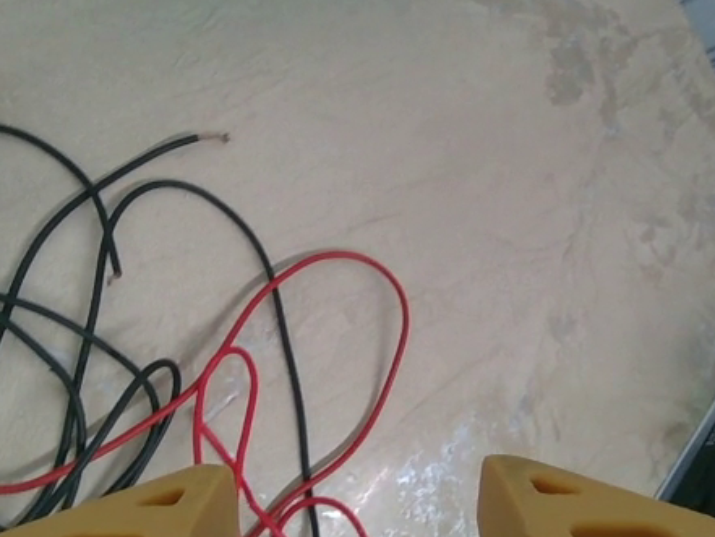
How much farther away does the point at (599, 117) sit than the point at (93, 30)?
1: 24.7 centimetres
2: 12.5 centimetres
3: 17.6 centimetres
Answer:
3
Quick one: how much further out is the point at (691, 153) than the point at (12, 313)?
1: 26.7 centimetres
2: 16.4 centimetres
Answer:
1
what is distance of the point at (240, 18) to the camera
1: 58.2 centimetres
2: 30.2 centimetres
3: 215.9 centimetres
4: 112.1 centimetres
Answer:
2
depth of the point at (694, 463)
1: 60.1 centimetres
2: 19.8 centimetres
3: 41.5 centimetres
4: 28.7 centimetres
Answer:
3
